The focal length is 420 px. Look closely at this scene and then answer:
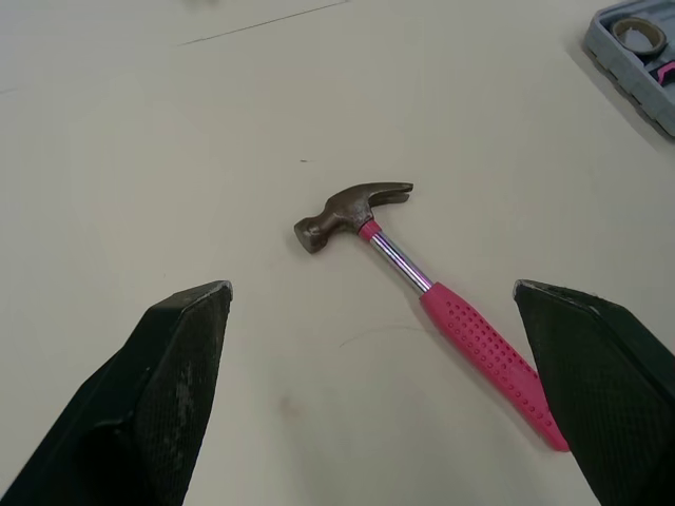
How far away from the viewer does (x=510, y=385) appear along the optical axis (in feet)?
0.691

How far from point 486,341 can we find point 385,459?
78 millimetres

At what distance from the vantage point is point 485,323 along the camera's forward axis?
222mm

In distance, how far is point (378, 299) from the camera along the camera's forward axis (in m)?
0.236

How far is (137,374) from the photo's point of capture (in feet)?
0.199

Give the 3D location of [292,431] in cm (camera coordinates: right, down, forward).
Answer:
(-2.3, 8.6, 20.5)

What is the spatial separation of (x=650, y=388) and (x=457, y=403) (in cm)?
16.6

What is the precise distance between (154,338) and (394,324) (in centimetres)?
17.6

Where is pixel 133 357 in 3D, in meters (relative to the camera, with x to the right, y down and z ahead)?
(-0.032, 0.016, 0.064)

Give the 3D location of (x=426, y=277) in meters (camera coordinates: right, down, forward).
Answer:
(0.048, 0.012, 0.235)

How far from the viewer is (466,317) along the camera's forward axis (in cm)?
22.2

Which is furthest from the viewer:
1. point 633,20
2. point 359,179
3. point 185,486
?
point 633,20

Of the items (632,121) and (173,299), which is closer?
(173,299)

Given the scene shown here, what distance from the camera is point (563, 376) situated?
3.23 inches

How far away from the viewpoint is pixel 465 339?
219 millimetres

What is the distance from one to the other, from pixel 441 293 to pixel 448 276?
0.067 feet

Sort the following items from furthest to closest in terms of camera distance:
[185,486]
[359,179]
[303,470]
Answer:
1. [359,179]
2. [303,470]
3. [185,486]

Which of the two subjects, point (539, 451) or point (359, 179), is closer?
point (539, 451)

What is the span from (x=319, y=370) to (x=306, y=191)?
110 millimetres

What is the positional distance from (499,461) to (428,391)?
46 mm

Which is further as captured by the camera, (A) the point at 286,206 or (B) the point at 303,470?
(A) the point at 286,206

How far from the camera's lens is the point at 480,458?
8.05 inches

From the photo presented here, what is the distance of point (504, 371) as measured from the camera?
213 millimetres
